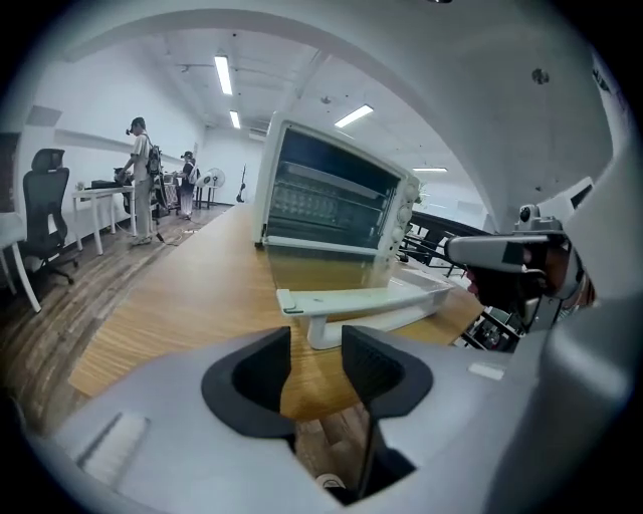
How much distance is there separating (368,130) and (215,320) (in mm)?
5439

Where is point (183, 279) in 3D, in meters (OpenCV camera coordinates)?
(-0.177, 0.033, 0.159)

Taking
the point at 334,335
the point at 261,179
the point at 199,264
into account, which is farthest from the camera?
the point at 261,179

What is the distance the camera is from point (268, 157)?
22.9 centimetres

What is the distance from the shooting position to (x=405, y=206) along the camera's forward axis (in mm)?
385

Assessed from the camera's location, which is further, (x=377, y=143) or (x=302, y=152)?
(x=377, y=143)

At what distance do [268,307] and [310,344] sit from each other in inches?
2.64

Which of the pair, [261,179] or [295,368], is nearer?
[295,368]

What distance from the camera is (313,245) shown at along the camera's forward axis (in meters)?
0.34

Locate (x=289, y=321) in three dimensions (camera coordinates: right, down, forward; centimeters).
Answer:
(-3.0, 7.2, 15.2)

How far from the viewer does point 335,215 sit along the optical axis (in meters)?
0.37

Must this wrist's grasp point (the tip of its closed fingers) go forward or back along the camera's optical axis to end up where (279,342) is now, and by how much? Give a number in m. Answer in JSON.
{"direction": "back", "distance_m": 0.032}

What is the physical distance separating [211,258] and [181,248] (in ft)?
0.25

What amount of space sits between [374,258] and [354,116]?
357.4 cm

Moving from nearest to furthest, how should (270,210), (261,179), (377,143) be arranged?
(261,179), (270,210), (377,143)

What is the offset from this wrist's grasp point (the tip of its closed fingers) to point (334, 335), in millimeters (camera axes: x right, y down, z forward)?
(6, 19, 15)

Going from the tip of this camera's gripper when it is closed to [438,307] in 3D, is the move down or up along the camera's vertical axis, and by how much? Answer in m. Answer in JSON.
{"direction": "down", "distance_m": 0.041}

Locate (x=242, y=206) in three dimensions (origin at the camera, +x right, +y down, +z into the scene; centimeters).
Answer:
(-48.0, -30.9, 88.3)

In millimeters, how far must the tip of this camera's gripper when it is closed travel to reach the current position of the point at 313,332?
18

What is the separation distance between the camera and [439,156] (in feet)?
11.17

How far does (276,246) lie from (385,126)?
5018 mm

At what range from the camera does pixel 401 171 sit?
0.34 meters

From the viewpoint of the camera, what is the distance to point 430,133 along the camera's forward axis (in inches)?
108.94

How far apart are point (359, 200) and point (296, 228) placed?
0.587 ft

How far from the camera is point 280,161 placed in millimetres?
263

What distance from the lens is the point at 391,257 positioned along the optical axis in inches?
17.72
